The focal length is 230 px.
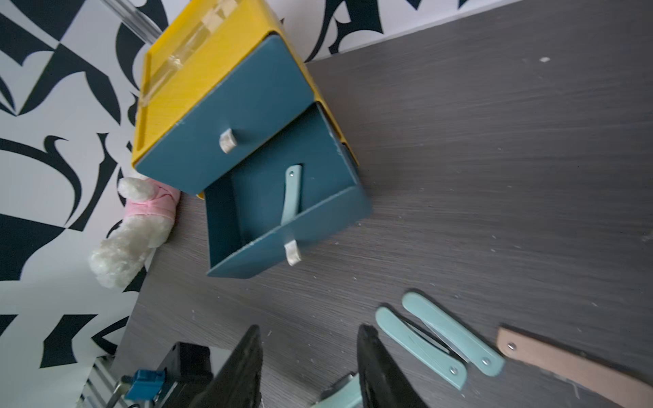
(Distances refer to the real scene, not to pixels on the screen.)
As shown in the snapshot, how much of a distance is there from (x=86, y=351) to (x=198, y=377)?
0.623 metres

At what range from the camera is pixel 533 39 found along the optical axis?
0.300 m

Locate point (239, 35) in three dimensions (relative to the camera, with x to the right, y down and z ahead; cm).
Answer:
(-6.5, -13.6, 19.4)

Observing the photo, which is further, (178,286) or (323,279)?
(178,286)

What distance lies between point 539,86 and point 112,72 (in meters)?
0.803

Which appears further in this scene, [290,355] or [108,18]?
[108,18]

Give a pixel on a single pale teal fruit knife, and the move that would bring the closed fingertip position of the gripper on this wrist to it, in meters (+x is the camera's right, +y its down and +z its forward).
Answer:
(291,194), offset (-0.031, -0.064, 0.192)

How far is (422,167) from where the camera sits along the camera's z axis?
31.5 cm

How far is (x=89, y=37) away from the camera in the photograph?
0.497 m

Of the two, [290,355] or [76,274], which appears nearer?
[290,355]

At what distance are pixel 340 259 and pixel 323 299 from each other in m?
0.057

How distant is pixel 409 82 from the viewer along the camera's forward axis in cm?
37.1

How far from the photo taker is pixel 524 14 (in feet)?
1.038

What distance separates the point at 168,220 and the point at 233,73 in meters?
0.443

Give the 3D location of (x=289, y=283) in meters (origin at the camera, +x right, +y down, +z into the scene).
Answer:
(-0.042, 0.114, 0.361)

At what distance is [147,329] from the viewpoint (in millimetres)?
496

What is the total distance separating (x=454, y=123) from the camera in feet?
1.031

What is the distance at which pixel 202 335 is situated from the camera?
1.365ft
